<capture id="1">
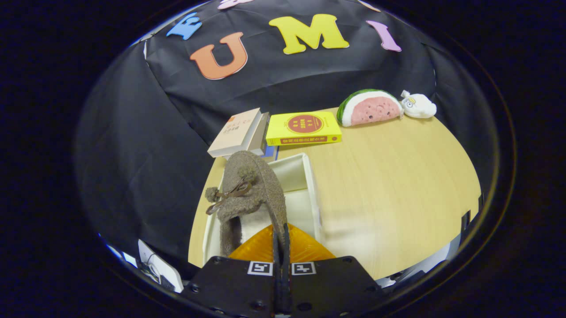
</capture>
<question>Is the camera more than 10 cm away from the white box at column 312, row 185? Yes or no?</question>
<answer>yes</answer>
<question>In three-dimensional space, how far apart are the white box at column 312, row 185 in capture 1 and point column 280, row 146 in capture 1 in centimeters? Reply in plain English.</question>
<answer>It comes to 34.1 cm.</answer>
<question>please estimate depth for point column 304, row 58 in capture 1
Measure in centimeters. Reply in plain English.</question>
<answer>The depth is 53.7 cm.</answer>
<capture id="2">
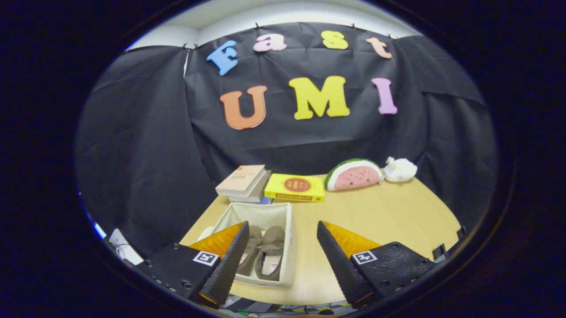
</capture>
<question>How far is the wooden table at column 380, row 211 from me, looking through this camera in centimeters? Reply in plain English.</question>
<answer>44.8 cm from the camera.</answer>
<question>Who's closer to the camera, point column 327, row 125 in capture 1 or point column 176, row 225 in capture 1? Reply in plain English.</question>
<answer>Pretty sure it's point column 327, row 125 in capture 1.</answer>
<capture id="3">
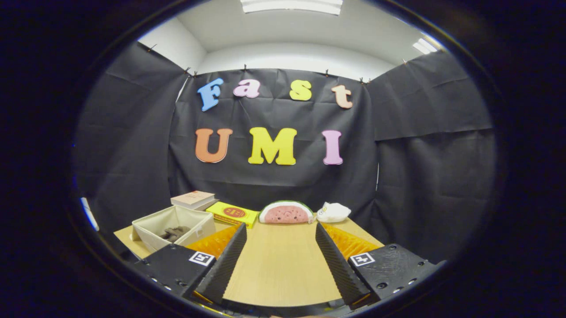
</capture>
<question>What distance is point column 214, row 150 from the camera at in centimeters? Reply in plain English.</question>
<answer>Around 103.8 cm.</answer>
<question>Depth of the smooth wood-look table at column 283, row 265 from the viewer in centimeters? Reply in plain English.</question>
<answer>35.3 cm.</answer>
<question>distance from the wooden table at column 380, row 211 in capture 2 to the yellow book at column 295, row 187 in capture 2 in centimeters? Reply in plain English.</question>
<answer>Roughly 40.2 cm.</answer>
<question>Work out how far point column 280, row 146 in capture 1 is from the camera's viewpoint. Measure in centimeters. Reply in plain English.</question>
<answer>I'd estimate 53.4 cm.</answer>
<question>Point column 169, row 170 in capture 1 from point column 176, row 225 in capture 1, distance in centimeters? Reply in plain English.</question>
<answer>About 39.3 cm, straight-line.</answer>
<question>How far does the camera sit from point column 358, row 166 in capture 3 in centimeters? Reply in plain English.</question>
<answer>It's roughly 107.8 cm from the lens.</answer>
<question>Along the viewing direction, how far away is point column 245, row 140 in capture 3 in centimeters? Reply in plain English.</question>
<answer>Around 106.5 cm.</answer>
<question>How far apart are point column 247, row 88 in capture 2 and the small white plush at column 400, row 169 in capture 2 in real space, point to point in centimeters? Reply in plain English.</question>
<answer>Approximately 109.6 cm.</answer>
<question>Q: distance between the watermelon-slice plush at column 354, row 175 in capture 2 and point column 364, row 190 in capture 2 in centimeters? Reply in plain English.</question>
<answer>~11.9 cm</answer>
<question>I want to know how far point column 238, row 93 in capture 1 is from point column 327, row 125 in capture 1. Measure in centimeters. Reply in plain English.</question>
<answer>I'd say 54.8 cm.</answer>
